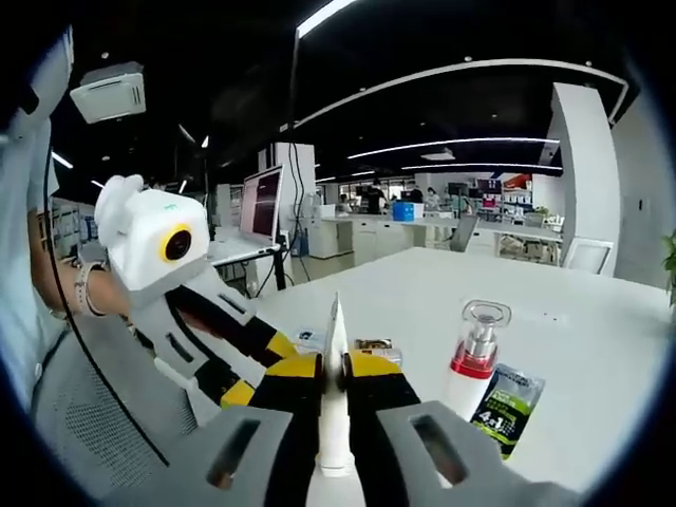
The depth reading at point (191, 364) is 0.1 m.
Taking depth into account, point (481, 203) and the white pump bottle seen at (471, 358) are 5.2 m apart.
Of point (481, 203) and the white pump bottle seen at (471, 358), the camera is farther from point (481, 203).
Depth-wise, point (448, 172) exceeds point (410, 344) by 4.4 m.
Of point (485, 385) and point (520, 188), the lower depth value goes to point (485, 385).
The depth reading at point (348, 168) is 5.2 m.
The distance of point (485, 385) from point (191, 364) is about 0.2 m.
